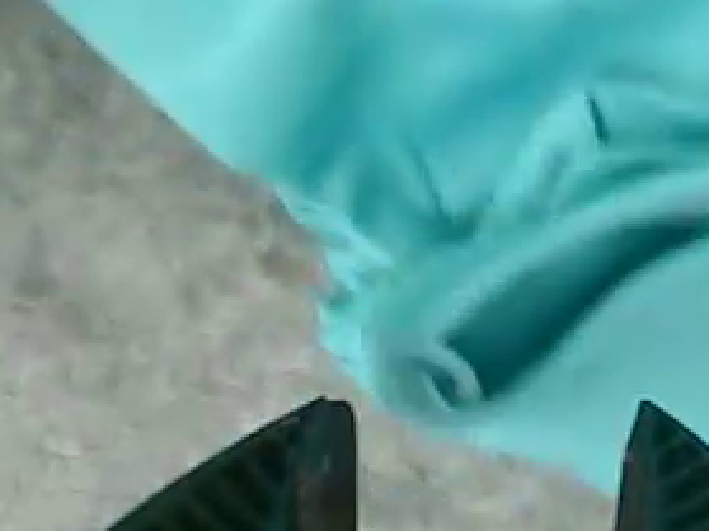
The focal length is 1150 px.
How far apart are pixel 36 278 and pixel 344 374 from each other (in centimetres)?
4.6

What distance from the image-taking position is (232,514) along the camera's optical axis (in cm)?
11.2

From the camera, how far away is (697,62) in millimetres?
142

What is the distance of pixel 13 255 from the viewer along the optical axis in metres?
0.166

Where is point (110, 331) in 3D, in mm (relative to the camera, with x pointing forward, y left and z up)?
(171, 36, -10)

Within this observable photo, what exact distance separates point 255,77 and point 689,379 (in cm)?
7.0

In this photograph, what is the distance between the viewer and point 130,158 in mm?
156

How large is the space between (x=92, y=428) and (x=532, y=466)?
6.8cm

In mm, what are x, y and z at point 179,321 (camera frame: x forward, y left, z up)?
(169, 25, -8)

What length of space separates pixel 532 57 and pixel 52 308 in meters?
0.078

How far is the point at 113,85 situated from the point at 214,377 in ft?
0.156

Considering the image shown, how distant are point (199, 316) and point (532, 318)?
0.049 meters

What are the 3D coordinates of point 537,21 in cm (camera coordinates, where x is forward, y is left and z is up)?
(14.0, -2.2, 3.0)

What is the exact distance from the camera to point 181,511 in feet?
0.361

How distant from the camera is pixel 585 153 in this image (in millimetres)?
146

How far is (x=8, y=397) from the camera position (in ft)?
0.588

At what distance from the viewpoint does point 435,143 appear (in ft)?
0.486

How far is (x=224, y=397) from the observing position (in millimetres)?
176
